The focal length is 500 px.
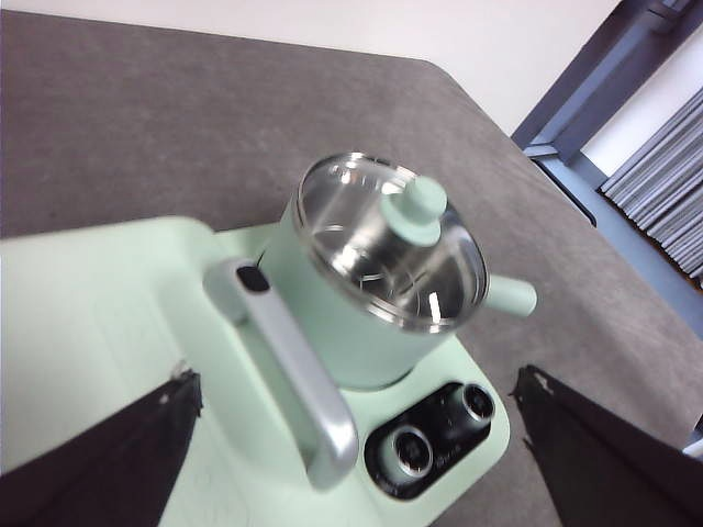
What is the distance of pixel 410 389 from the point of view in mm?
388

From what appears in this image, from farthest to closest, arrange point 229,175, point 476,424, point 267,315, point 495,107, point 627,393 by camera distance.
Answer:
point 495,107, point 627,393, point 229,175, point 476,424, point 267,315

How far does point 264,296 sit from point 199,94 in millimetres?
403

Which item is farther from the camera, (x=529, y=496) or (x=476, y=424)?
(x=529, y=496)

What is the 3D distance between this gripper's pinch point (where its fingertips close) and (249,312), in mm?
172

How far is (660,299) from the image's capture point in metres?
0.850

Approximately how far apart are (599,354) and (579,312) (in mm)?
67

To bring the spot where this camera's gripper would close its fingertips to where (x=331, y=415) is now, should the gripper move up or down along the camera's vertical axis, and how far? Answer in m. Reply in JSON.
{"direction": "down", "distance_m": 0.050}

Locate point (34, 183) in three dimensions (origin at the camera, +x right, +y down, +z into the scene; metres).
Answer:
(-0.267, -0.066, 0.411)

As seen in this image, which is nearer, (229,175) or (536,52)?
(229,175)

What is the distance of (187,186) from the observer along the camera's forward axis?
0.492 meters

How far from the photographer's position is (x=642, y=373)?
674mm

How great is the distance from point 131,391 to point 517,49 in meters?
1.263

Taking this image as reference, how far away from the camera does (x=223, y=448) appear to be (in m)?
0.261

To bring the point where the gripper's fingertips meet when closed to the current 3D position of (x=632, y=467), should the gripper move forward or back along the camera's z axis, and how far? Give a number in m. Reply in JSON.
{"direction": "back", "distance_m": 0.045}

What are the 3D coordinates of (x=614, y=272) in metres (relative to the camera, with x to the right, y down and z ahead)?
(0.423, 0.015, 0.833)

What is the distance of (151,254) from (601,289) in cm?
68.0

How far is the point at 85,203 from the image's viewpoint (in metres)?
0.423

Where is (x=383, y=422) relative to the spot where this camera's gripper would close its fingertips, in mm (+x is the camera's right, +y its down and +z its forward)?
(16, 84, 234)

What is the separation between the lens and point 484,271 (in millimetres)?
373

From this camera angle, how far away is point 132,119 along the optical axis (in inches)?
20.27

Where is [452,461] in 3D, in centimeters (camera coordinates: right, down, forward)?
(6.6, 14.3, 36.1)

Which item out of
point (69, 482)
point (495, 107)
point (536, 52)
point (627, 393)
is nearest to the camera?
point (69, 482)

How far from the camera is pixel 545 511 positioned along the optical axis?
1.480 feet

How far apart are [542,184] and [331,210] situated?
66.6 centimetres

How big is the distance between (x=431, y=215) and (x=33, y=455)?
0.250 meters
